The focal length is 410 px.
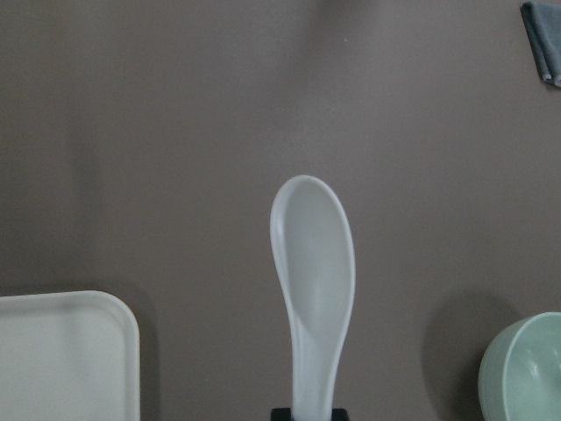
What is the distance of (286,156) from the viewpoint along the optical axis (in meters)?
0.370

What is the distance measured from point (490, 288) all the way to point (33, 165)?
41.7 centimetres

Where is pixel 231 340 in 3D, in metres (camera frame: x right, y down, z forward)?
(-0.037, 0.098, 0.311)

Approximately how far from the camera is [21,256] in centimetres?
28.3

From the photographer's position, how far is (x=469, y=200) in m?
0.424

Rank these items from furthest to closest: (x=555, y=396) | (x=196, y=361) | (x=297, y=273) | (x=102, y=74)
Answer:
(x=555, y=396), (x=102, y=74), (x=196, y=361), (x=297, y=273)

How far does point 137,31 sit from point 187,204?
6.44 inches

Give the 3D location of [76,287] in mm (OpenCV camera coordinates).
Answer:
(-144, 53, 288)

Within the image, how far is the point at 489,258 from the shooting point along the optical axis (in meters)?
0.411

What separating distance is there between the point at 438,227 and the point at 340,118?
144mm

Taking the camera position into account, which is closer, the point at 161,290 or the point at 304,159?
the point at 161,290

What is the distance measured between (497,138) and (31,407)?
1.634 feet

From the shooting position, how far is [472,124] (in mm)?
454

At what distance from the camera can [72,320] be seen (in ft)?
0.917

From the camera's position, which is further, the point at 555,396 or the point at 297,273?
the point at 555,396

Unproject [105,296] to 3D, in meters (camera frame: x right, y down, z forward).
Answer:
(-0.121, 0.057, 0.281)

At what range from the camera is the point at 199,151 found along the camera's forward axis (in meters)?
0.345

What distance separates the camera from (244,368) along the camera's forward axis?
0.309 m

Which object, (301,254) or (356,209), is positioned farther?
(356,209)

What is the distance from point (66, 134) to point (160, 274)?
131 millimetres

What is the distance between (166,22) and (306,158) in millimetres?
177

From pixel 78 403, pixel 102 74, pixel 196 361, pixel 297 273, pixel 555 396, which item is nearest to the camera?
pixel 297 273

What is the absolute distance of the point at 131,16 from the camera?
36.0 centimetres
